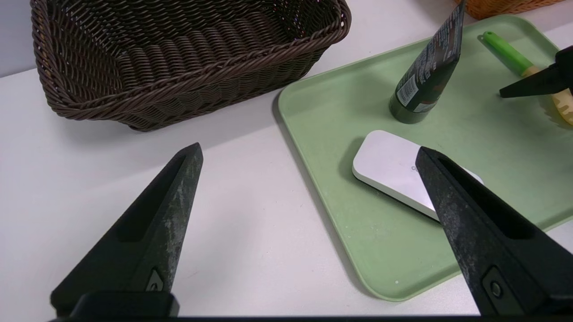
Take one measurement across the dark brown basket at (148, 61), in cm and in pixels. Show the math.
Actual span ≈ 26.8 cm
Edge pixels: (37, 65), (312, 65)
Apparent span = 312 - 37 = 275 px
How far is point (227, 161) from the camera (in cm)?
33.3
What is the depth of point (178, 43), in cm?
39.0
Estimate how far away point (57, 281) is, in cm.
28.1
